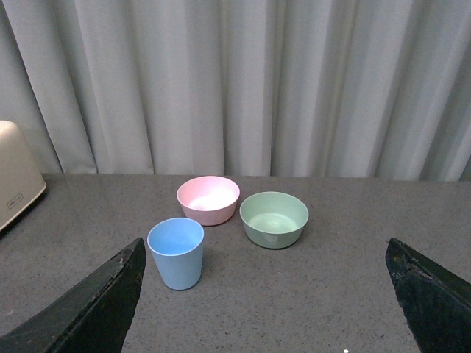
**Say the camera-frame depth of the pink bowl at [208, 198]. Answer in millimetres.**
609 mm, roughly.

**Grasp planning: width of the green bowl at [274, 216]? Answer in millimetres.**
Looks like 113 mm.

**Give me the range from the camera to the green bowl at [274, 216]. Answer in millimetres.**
Roughly 555 mm.

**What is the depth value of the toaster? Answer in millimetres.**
563 mm.

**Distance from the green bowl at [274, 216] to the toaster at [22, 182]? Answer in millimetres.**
roughly 491 mm

